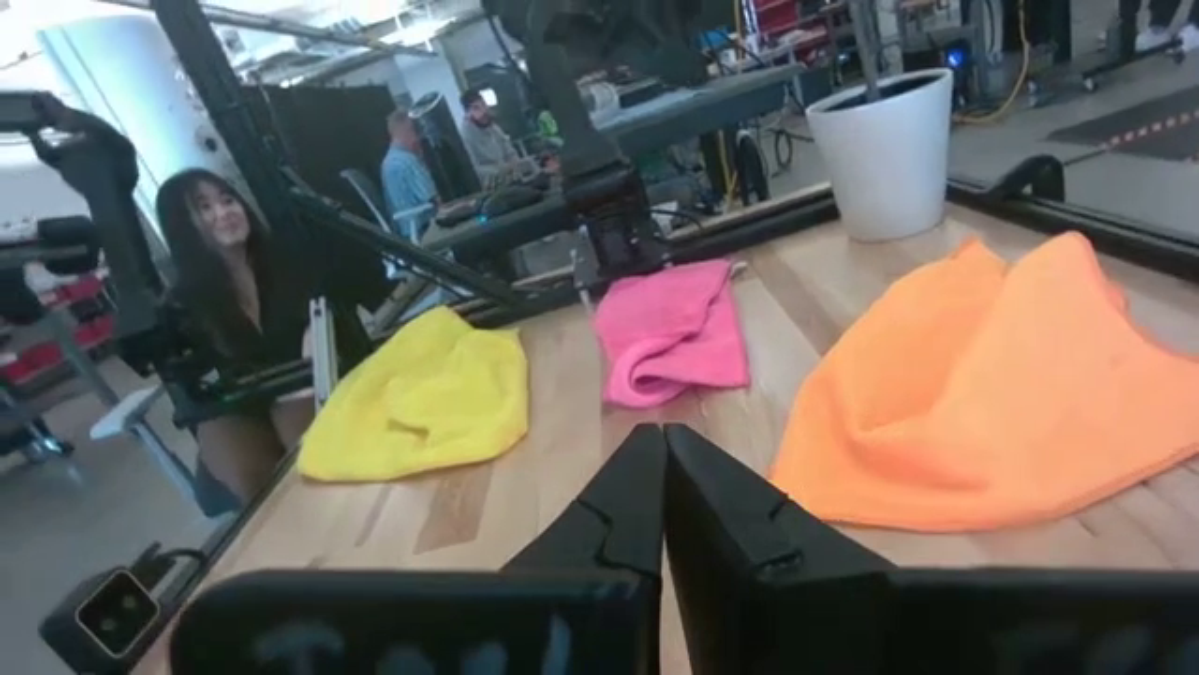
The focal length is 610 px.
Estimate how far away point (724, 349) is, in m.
0.499
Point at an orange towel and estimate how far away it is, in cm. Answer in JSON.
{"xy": [997, 404], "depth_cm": 29.7}
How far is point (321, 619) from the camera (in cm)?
3.6
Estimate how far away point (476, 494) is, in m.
0.443
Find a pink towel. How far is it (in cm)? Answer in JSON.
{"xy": [688, 336], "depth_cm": 54.2}
